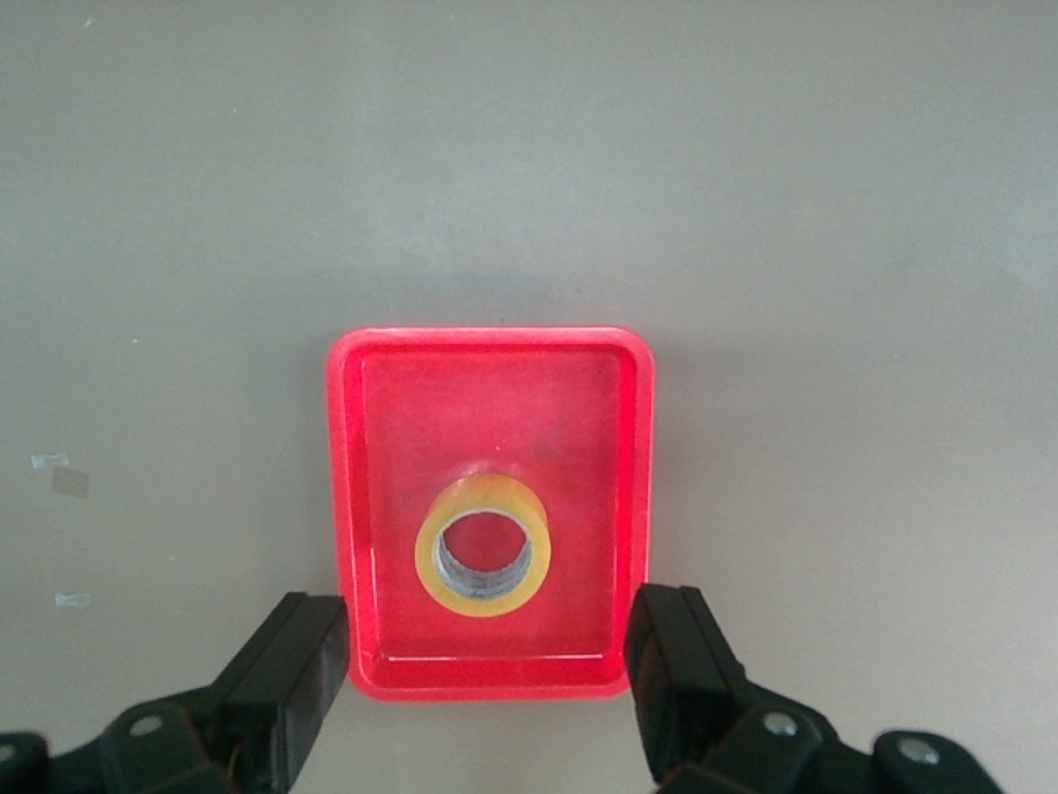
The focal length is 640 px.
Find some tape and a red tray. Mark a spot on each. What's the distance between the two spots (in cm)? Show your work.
Tape: at (475, 594), depth ~ 53.5 cm
Red tray: at (432, 406), depth ~ 54.9 cm
Gap in the image plane ~ 16.2 cm
Depth gap = 54.9 - 53.5 = 1.4 cm
Distance = sqrt(gap in the image plane**2 + depth gap**2) = sqrt(16.2**2 + 1.4**2) = 16.3 cm
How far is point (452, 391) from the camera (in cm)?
54.6
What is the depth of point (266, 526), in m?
0.568
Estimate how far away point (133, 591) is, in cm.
57.8
